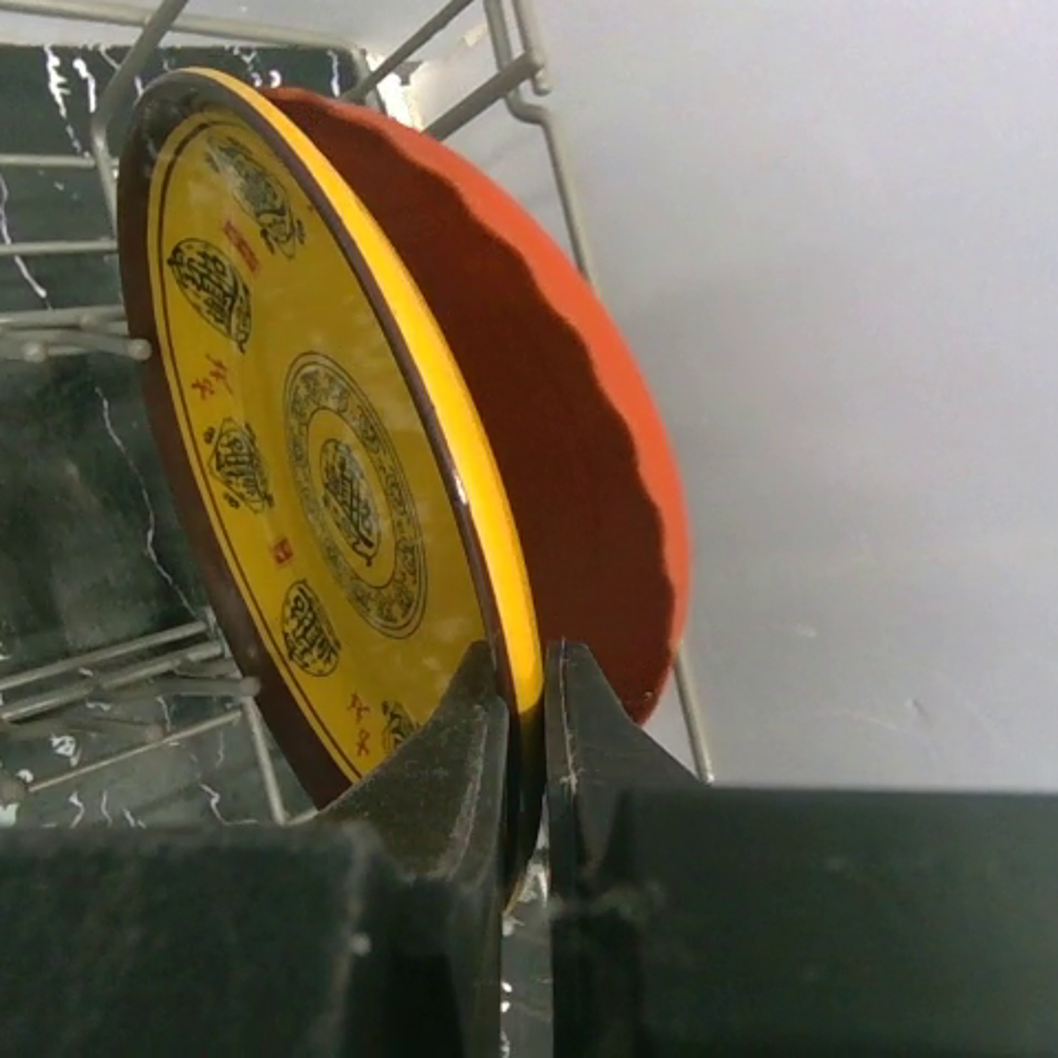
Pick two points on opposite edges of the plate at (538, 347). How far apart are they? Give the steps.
True size: about 11.2 cm
Edges: (398, 124), (671, 660)
Size in the image = sqrt((671 - 398)^2 + (660 - 124)^2) = 602 px
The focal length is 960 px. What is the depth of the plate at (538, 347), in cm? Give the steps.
Distance from the camera = focal length * true size / size in the image = 960 * 11.2 / 602 = 17.9 cm
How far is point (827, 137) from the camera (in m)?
0.304
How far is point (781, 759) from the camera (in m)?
0.388
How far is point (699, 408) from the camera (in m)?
0.370
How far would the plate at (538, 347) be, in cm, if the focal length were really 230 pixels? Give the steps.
Distance from the camera = focal length * true size / size in the image = 230 * 11.2 / 602 = 4.3 cm
